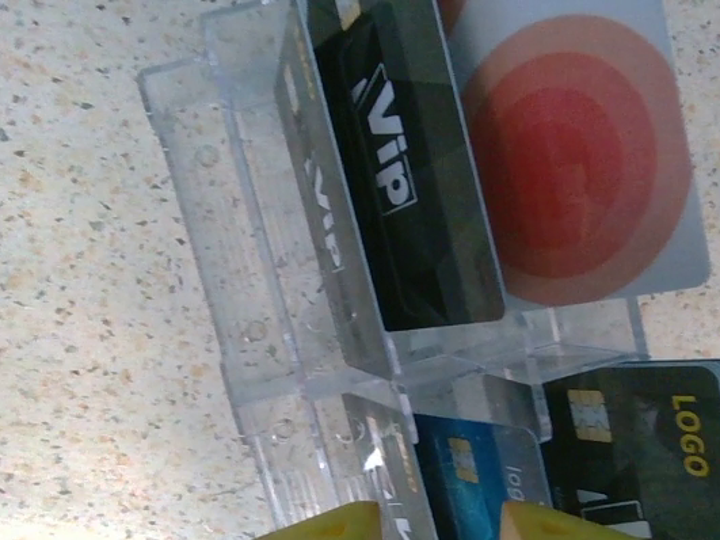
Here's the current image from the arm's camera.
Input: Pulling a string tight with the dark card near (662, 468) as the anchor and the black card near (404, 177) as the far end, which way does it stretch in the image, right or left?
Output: left
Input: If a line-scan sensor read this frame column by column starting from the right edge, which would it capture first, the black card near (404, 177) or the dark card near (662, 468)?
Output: the dark card
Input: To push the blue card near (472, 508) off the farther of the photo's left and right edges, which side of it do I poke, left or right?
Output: right
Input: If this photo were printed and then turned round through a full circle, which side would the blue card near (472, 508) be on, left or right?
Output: right
